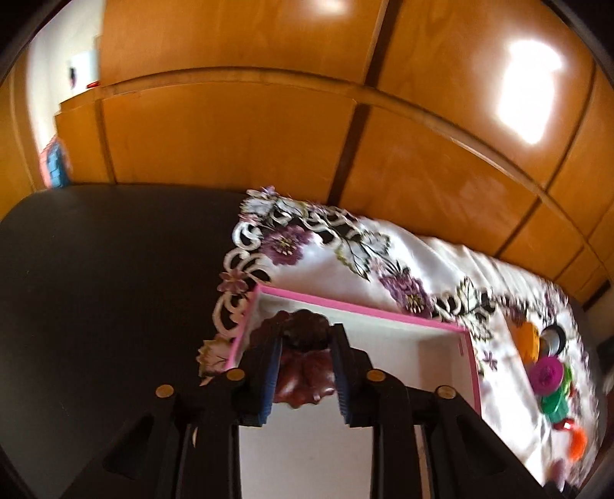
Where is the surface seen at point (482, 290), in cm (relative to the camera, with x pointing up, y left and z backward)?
(-3.0, -23.8, -25.0)

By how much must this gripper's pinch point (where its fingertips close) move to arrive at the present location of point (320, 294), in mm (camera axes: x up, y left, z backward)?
(12, -13, -73)

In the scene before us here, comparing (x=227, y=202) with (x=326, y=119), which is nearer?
(x=326, y=119)

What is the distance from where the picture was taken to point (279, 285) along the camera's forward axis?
20.4cm

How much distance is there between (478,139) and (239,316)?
1.197 feet

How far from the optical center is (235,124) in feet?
0.803

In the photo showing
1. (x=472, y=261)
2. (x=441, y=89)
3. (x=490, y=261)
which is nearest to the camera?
(x=441, y=89)

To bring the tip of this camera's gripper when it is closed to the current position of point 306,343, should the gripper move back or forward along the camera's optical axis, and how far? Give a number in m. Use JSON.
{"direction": "back", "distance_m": 0.020}

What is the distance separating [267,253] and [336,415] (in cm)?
15.5

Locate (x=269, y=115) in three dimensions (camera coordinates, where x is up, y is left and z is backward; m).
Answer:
(0.182, 0.042, -0.237)

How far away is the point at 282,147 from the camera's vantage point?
27.1 centimetres

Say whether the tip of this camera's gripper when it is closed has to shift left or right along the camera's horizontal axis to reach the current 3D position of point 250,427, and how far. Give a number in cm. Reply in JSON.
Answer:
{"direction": "left", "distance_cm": 3.5}

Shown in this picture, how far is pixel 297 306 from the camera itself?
17.2cm

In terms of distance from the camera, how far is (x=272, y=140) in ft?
0.864

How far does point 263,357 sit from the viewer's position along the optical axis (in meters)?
0.086

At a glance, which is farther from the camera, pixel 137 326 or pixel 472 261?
pixel 472 261

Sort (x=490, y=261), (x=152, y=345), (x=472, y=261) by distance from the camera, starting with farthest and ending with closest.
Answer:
(x=490, y=261)
(x=472, y=261)
(x=152, y=345)

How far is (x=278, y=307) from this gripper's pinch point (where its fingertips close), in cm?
4.6

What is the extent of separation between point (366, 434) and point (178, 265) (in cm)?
21.4

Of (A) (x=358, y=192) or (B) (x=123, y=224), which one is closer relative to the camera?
(B) (x=123, y=224)

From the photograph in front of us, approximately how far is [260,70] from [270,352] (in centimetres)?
28.1

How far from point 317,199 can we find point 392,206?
11.2cm

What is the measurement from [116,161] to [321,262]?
36.7 cm

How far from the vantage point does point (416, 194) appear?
30.5 centimetres

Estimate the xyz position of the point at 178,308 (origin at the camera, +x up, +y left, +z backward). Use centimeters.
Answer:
(-3.3, 10.5, -17.3)

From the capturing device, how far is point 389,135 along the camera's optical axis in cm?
24.7

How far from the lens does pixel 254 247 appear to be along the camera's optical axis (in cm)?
22.6
